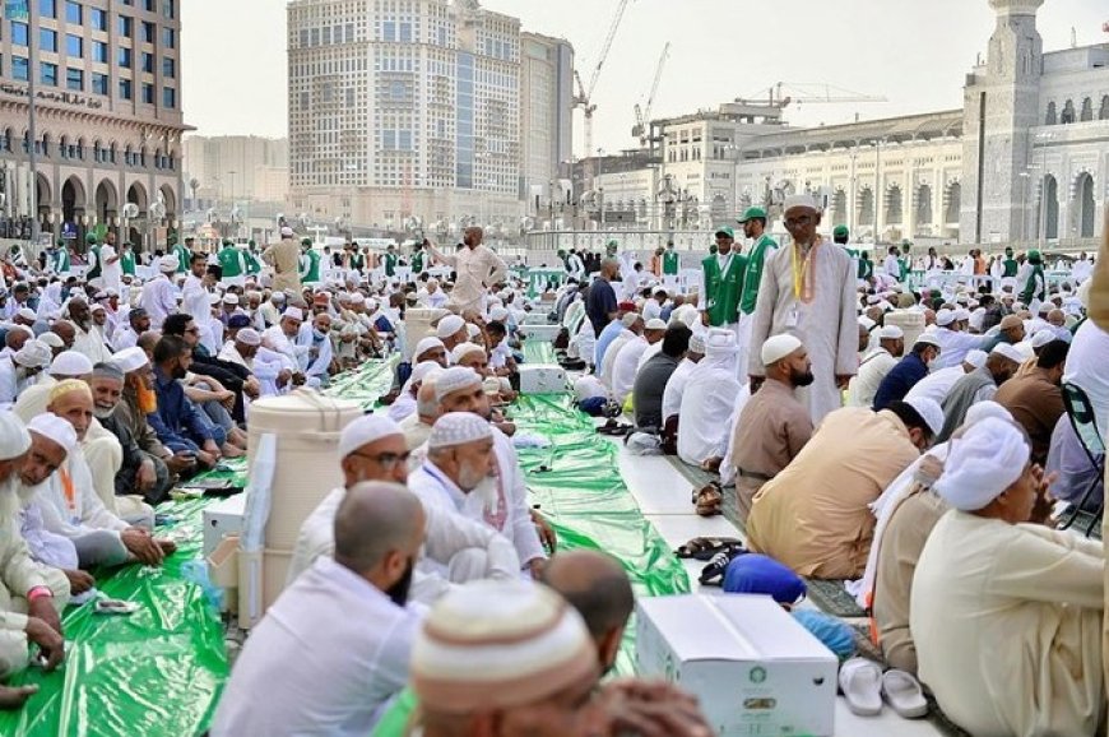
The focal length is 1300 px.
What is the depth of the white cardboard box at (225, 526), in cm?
405.5
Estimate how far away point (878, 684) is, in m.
3.273
